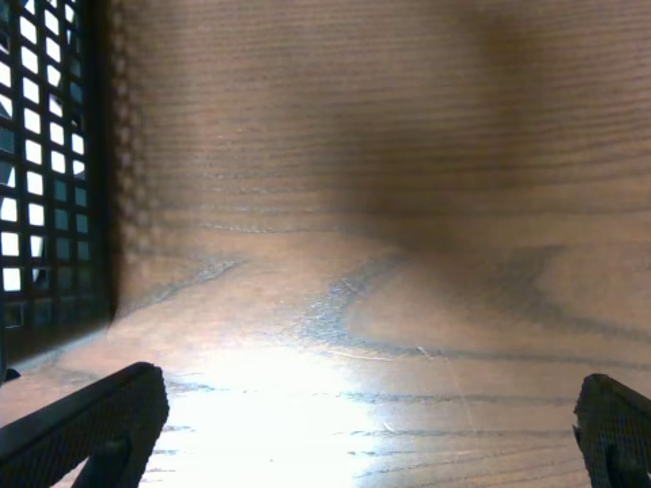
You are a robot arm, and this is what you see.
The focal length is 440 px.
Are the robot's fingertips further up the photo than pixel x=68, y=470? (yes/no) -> Yes.
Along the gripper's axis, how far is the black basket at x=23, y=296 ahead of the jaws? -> 6 cm or so.
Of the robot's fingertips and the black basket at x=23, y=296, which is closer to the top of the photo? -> The black basket at x=23, y=296 is closer to the top edge than the robot's fingertips.
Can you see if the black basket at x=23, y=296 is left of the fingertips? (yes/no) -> Yes.
